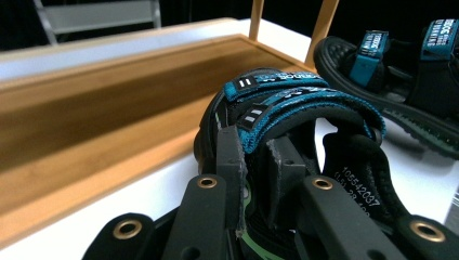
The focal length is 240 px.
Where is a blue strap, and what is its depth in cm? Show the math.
Pixel: (368, 57)
Edge pixels: (357, 83), (379, 32)
Span in the image = √((379 - 357)² + (83 - 32)²) = 56 px
Actual span ≈ 5.7 cm
Depth = focal length · actual span / span in the image = 240 · 5.7 / 56 = 24.4 cm
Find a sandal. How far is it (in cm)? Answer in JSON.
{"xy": [405, 82], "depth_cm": 23.9}
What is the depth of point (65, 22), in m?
1.55
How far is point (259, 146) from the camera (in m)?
0.09
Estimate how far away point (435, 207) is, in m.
0.21
